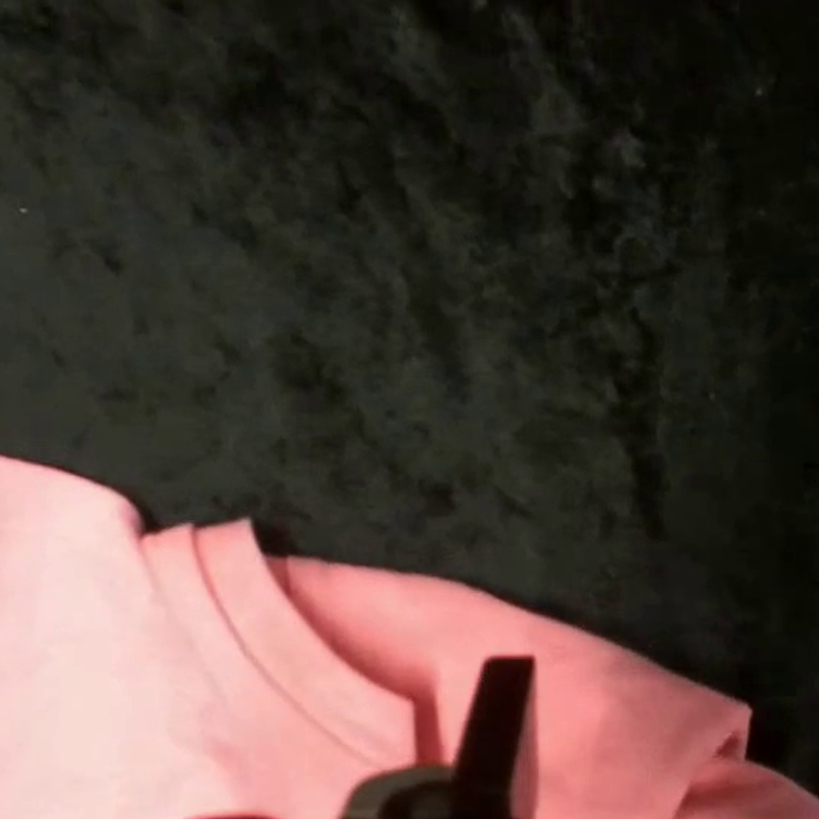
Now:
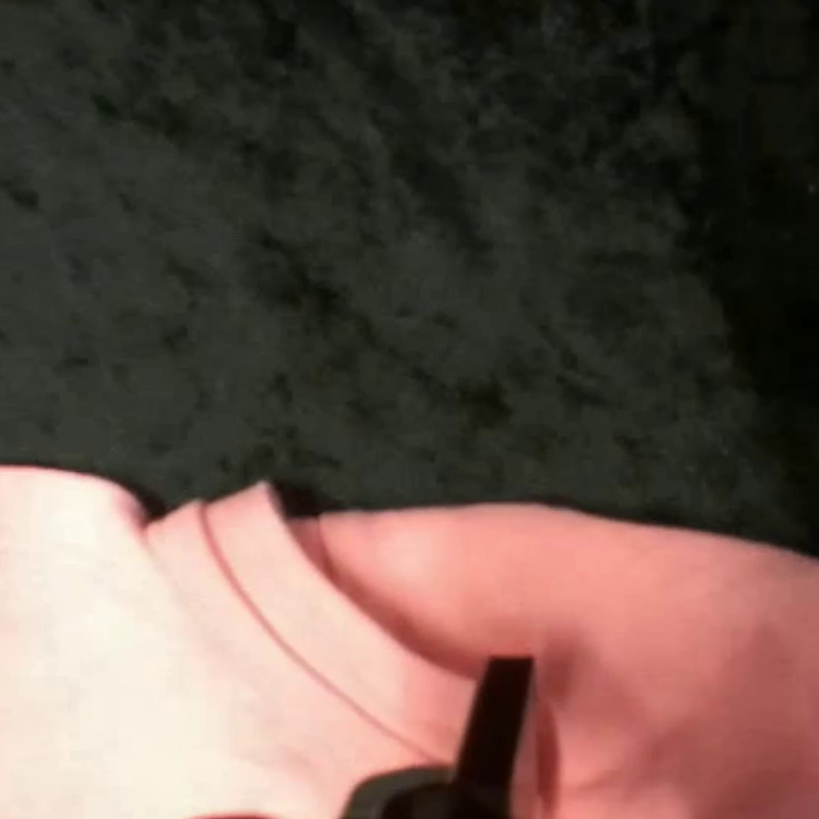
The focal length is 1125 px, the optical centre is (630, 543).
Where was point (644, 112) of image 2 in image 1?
[603, 314]
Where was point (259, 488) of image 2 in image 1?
[244, 524]
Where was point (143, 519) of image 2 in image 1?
[141, 529]
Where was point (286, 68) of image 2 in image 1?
[346, 219]
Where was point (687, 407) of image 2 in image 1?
[591, 532]
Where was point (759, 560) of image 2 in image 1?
[621, 659]
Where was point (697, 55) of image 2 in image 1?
[649, 286]
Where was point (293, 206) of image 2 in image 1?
[325, 319]
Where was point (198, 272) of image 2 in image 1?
[237, 349]
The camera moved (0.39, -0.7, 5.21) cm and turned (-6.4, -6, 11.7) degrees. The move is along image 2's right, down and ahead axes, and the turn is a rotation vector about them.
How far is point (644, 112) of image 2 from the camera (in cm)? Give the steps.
In image 1: (603, 314)
Lens distortion: small
Corrected for the turn = (603, 314) rotated by (6.4, 6, -11.7) degrees = (661, 179)
Shift in y = 179 − 112 = 67 px
Pixels from centre = 179 − 543 = -364 px
Depth = (focal length × move down − pixels from centre × move ahead) / shift = (1125 × (-0.7) − (-364) × 5.21) / 67 = (-787.5 − (-1896.44)) / 67 = 1108.94 / 67 = 16.6 cm
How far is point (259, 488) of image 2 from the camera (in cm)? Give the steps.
In image 1: (244, 524)
Lens distortion: small
Corrected for the turn = (244, 524) rotated by (6.4, 6, -11.7) degrees = (361, 466)
Shift in x = 361 − 259 = 102 px
Pixels from centre = 361 − 630 = -269 px
Depth = (focal length × move right − pixels from centre × move ahead) / shift = (1125 × 0.39 − (-269) × 5.21) / 102 = (438.75 − (-1401.49)) / 102 = 1840.24 / 102 = 18.0 cm
